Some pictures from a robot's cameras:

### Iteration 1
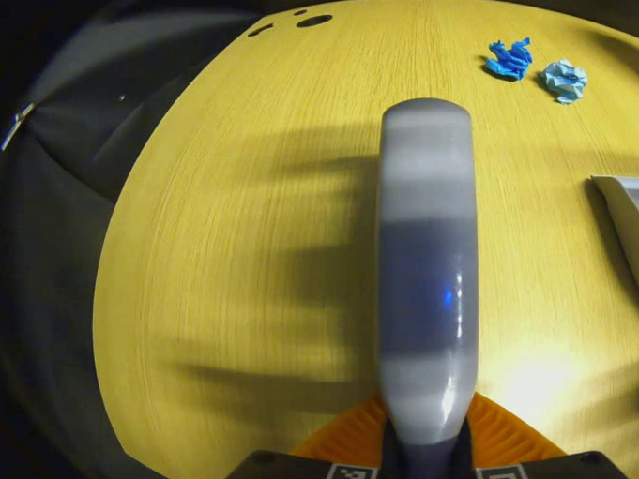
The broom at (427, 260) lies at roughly 9.7 centimeters from the camera.
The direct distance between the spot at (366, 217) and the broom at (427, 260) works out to 8.4 centimeters.
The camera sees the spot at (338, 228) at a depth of 18.0 centimeters.

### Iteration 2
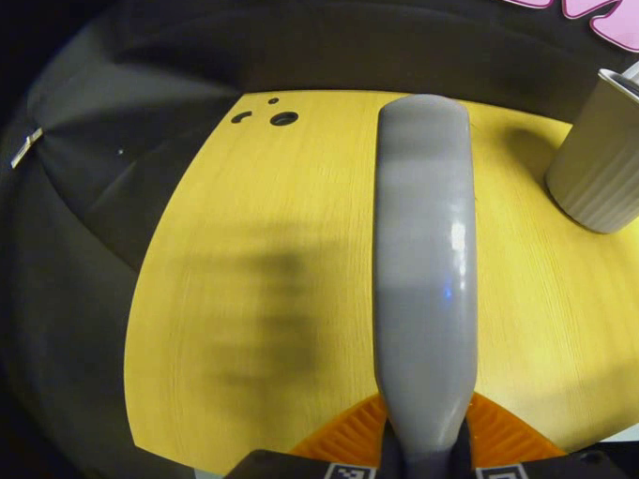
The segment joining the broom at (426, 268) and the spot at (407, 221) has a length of 2.0 centimeters.
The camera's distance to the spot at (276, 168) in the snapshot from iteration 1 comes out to 21.4 centimeters.
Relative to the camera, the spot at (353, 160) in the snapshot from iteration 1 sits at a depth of 19.6 centimeters.
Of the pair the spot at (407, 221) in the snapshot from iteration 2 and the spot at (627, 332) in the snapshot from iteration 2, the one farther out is the spot at (627, 332) in the snapshot from iteration 2.
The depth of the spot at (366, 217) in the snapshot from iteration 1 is 17.7 centimeters.
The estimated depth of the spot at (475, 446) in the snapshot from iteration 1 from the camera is 6.9 centimeters.
